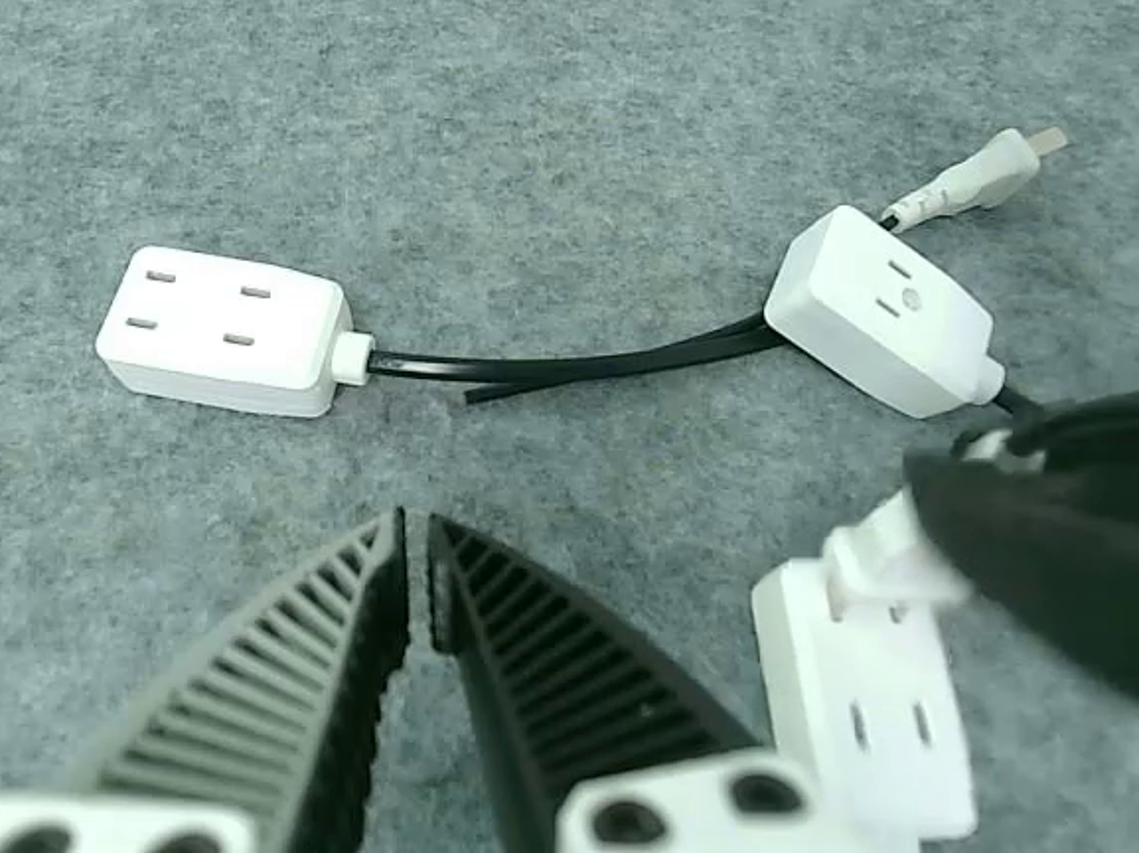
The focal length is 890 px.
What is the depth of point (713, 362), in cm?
22.1
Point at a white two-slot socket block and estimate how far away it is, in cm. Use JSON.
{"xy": [227, 326], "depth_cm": 19.2}
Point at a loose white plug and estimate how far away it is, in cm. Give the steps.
Pixel: (993, 168)
Endpoints: (907, 230), (1058, 129)
Size in the image = √((1058 − 907)² + (230 − 129)²) = 182 px
Physical size ≈ 4.8 cm
Depth = focal length × physical size ÷ size in the image = 890 × 4.8 ÷ 182 = 23.5 cm
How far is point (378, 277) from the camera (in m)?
0.228
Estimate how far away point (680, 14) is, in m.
0.291
